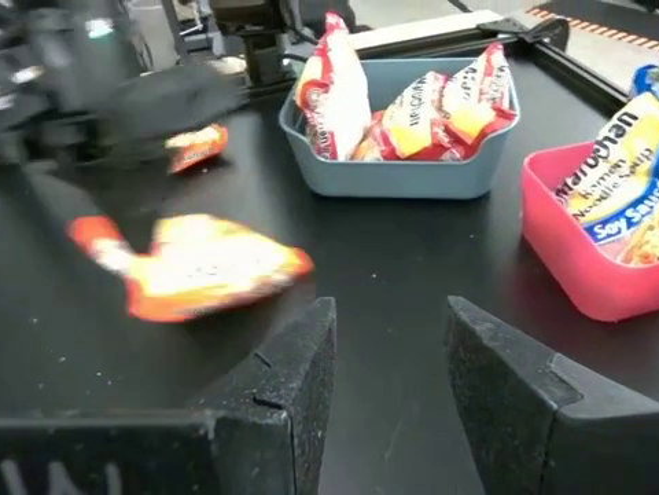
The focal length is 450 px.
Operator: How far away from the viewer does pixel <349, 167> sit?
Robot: 392 mm.
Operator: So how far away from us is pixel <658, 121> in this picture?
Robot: 273 mm.
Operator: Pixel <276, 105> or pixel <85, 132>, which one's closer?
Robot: Pixel <85, 132>.
